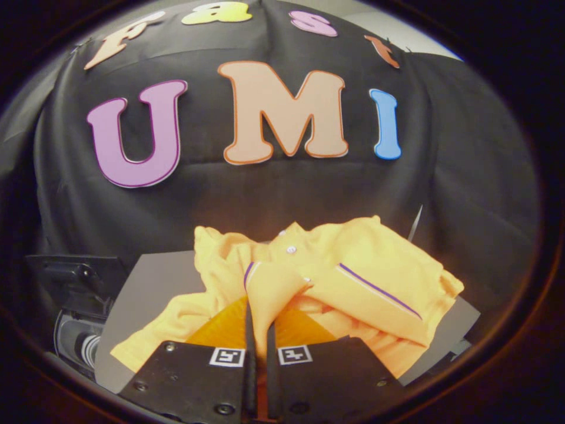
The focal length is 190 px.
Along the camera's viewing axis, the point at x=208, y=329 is three inches out.
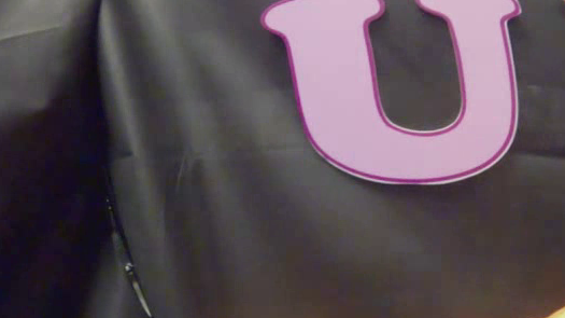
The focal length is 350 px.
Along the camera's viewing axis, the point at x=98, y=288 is fifteen inches out.
